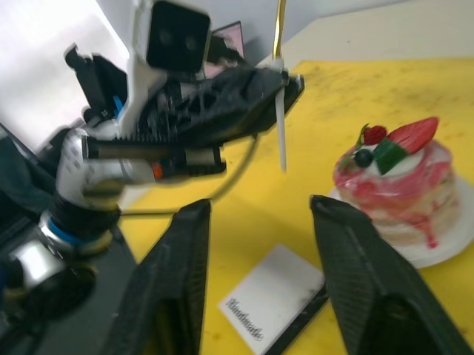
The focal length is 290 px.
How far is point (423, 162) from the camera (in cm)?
18.9
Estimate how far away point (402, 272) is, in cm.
6.1
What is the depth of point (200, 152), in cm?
16.0
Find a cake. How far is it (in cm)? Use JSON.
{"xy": [397, 175], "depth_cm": 19.1}
